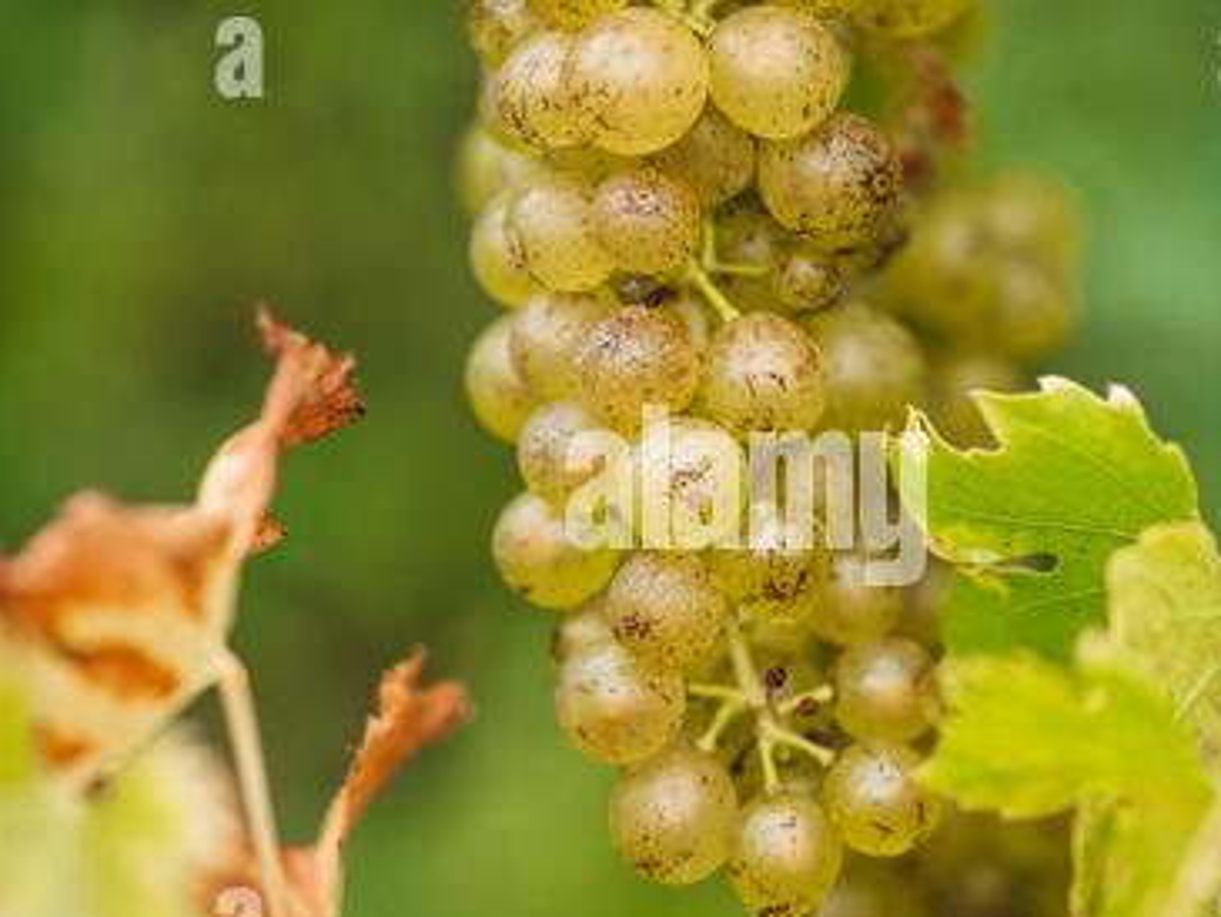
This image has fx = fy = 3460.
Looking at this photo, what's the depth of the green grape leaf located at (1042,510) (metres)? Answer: 0.374m
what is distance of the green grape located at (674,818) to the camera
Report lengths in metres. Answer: 0.370m
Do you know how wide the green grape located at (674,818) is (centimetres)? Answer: 1.4cm
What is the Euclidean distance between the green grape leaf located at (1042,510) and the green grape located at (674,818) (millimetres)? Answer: 52mm
